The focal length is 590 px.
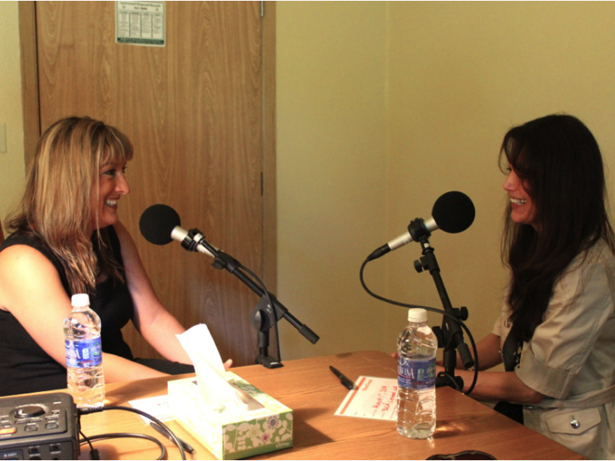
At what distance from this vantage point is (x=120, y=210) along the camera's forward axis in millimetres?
2683

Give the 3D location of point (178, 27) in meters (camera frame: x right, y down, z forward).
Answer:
(-0.60, -0.94, 2.73)

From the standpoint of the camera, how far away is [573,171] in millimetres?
1502

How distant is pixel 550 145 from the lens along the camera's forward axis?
153 cm

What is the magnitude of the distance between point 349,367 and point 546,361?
1.56 ft

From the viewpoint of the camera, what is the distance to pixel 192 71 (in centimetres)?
277

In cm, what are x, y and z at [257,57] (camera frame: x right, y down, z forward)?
(-25, -85, 289)

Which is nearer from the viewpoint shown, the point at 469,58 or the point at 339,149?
the point at 469,58

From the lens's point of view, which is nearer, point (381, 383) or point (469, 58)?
point (381, 383)

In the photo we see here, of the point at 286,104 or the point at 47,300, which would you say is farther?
the point at 286,104

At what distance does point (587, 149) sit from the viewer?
1510 mm

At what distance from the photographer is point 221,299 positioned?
2.89 meters

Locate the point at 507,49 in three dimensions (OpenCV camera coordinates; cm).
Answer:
(80, -73, 235)

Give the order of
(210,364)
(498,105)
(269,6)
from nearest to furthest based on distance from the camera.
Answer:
(210,364)
(498,105)
(269,6)

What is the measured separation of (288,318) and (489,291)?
138cm

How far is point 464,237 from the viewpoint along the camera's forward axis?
8.59ft

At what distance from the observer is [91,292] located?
1667 mm

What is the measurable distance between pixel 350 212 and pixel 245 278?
70.4 inches

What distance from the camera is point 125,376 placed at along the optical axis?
4.80 feet

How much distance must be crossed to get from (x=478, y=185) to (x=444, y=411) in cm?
153

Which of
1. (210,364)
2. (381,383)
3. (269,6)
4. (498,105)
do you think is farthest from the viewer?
(269,6)

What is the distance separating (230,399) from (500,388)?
791mm

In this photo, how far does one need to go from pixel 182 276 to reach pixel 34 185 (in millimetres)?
1209
